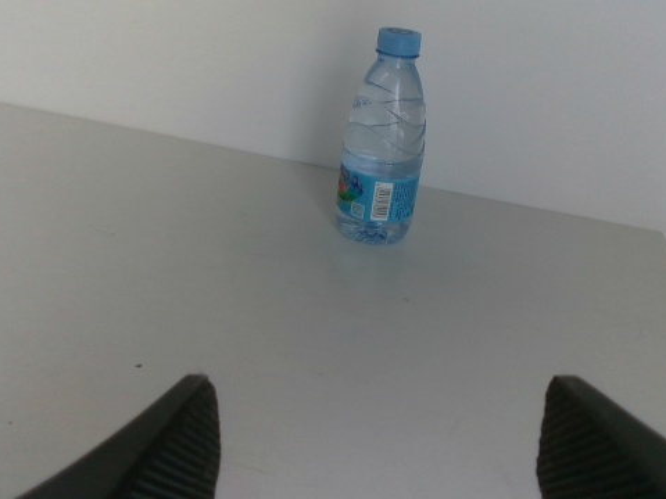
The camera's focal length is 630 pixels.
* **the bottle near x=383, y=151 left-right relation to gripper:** right
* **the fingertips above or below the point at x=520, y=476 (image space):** above
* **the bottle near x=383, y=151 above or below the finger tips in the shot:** above
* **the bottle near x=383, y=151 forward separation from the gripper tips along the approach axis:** 38.1 cm
